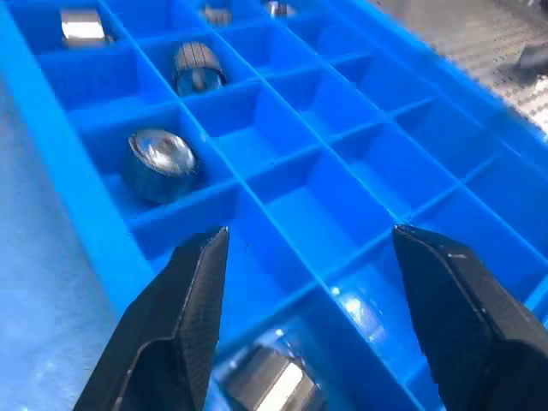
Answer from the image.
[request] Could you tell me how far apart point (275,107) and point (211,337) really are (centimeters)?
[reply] About 14.5 cm.
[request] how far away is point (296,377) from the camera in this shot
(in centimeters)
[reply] 11.4 cm, roughly.
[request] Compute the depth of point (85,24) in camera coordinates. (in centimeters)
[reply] The camera is 19.2 cm from point (85,24).
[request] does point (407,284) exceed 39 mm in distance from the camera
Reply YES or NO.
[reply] YES.
